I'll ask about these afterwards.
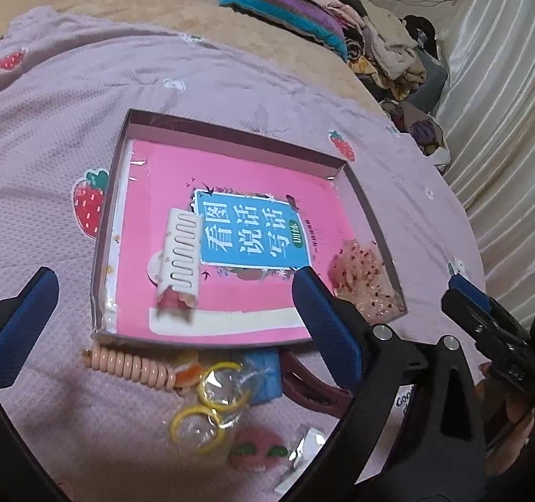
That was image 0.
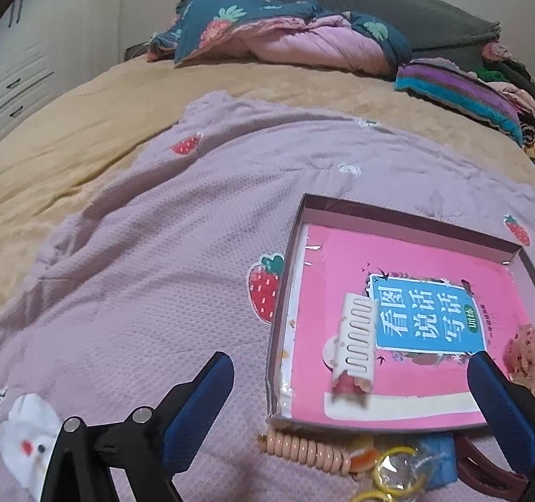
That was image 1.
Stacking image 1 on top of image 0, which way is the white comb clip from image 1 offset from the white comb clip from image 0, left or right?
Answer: right
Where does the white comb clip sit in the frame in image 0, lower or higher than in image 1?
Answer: higher
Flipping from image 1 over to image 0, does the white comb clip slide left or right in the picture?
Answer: left
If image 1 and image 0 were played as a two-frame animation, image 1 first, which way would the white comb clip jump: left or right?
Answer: left
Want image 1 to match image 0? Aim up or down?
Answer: down
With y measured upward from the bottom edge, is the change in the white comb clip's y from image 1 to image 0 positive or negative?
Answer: positive
